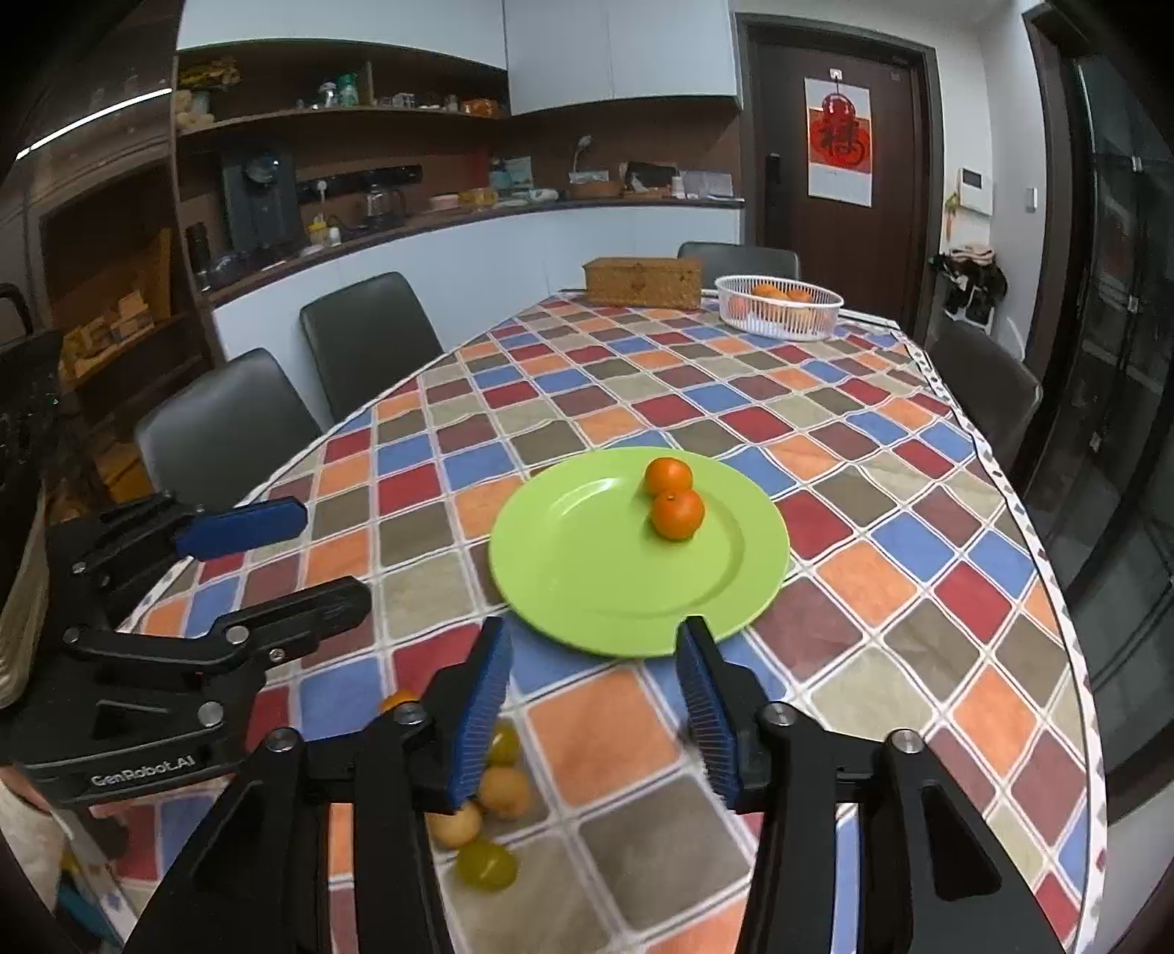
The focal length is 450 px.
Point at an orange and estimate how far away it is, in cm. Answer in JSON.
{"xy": [679, 511], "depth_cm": 32.6}
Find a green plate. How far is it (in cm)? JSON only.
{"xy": [580, 564], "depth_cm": 32.9}
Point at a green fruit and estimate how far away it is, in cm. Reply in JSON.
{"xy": [486, 866], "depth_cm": 15.4}
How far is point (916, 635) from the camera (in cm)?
25.2
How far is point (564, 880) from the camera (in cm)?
16.3
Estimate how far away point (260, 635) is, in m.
0.100
